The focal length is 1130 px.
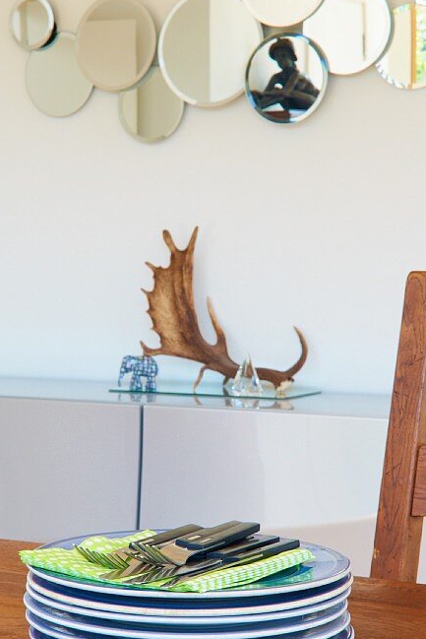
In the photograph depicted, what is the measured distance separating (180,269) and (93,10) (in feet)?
2.43

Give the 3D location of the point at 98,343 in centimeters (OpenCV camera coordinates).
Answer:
(-30, 6, 300)

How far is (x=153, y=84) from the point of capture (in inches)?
116

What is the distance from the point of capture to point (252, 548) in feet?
2.69

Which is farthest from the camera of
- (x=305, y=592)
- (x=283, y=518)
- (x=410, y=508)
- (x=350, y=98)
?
(x=350, y=98)

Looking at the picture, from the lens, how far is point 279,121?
9.17 ft

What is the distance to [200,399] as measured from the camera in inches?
98.7

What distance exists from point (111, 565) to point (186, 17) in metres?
2.27

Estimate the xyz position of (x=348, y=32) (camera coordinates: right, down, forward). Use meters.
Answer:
(0.32, -0.68, 2.73)

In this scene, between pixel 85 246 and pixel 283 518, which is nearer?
pixel 283 518

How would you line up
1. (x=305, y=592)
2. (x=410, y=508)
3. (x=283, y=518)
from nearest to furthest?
(x=305, y=592) < (x=410, y=508) < (x=283, y=518)

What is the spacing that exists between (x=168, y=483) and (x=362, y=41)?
45.4 inches

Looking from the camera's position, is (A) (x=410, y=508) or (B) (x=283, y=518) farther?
(B) (x=283, y=518)

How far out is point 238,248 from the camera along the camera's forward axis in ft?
9.37

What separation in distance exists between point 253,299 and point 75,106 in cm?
72

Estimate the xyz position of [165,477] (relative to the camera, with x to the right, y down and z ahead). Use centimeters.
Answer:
(-10, 34, 239)

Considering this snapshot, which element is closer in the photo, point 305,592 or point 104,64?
point 305,592

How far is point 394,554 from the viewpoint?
126 cm

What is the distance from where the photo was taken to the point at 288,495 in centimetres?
230

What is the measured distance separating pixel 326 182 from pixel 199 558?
2065mm

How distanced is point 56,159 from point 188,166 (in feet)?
1.27

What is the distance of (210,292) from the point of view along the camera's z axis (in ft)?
9.44

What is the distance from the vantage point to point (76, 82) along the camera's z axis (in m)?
3.01
